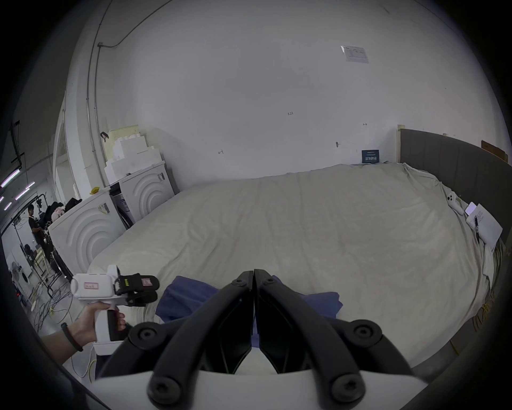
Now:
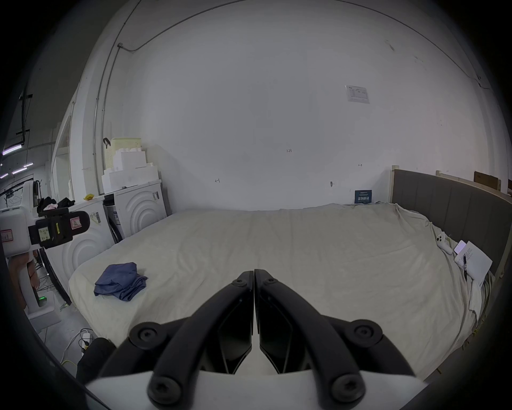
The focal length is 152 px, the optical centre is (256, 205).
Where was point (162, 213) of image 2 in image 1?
[169, 192]
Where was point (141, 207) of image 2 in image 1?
[148, 190]
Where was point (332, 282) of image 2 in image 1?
[345, 237]
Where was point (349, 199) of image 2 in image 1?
[356, 159]
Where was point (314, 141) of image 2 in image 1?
[315, 102]
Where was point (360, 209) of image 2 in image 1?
[369, 169]
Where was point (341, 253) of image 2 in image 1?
[352, 209]
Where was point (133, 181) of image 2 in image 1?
[137, 166]
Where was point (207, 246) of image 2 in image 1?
[216, 214]
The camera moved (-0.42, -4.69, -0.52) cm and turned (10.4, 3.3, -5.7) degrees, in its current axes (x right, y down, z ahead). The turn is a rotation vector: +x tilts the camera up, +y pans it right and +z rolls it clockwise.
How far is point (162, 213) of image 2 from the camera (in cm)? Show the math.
In image 1: (169, 192)
Lens distortion: too large to triangulate
Depth ≈ 131.9 cm
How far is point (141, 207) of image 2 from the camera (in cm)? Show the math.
In image 1: (148, 190)
Lens distortion: too large to triangulate
Depth ≈ 105.2 cm
